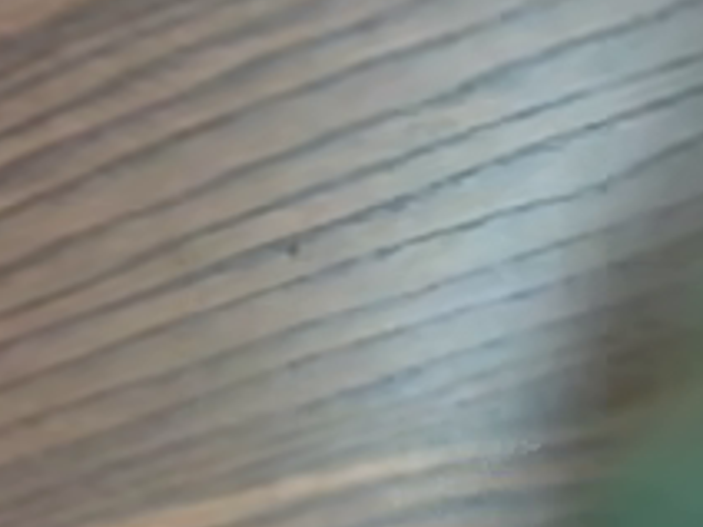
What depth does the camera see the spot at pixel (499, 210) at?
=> Roughly 9.5 in
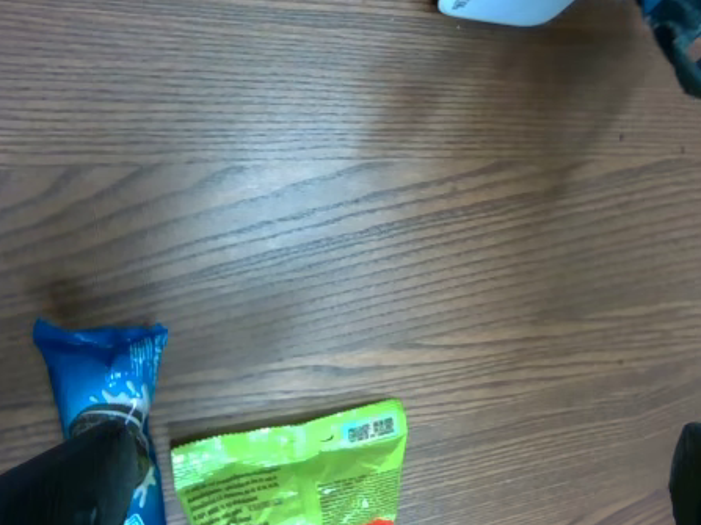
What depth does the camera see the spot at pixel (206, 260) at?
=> Roughly 11.9 in
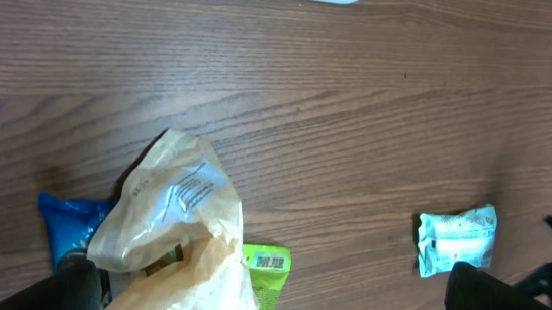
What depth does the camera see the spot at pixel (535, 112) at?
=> Roughly 20.2 in
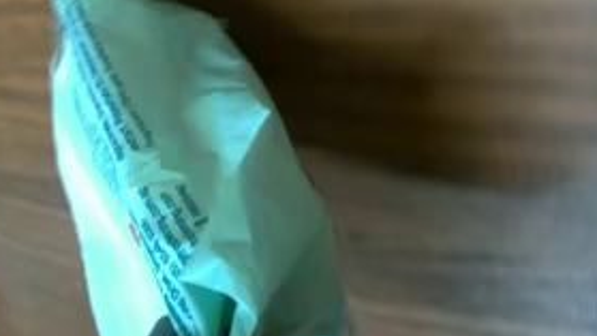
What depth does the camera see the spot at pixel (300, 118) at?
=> Roughly 6.4 in
